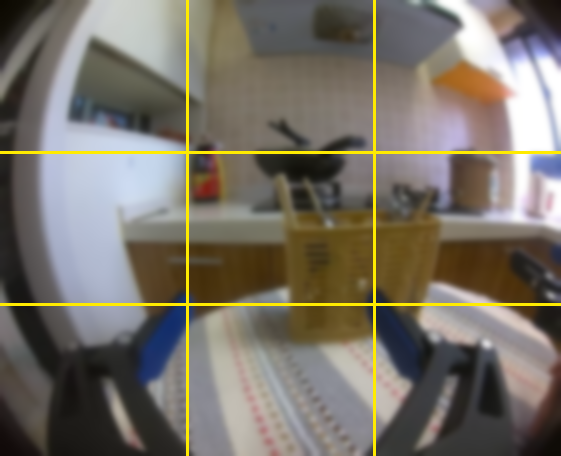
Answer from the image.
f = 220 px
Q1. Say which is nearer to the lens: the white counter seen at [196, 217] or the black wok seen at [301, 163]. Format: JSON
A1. {"estimate": "white counter"}

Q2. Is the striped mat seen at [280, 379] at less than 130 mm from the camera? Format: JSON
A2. {"estimate": false}

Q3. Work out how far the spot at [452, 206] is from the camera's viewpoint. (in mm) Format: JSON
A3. {"estimate_mm": 603}

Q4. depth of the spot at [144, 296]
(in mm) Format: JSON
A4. {"estimate_mm": 532}

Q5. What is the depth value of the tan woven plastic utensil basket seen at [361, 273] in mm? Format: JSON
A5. {"estimate_mm": 209}

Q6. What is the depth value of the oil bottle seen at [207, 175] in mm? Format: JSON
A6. {"estimate_mm": 824}

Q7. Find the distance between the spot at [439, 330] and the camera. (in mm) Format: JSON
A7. {"estimate_mm": 211}

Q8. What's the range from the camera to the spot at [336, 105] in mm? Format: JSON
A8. {"estimate_mm": 883}

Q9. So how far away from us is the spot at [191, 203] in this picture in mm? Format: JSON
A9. {"estimate_mm": 863}

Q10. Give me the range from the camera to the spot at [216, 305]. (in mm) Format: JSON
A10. {"estimate_mm": 507}

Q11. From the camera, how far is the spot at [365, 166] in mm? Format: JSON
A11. {"estimate_mm": 942}

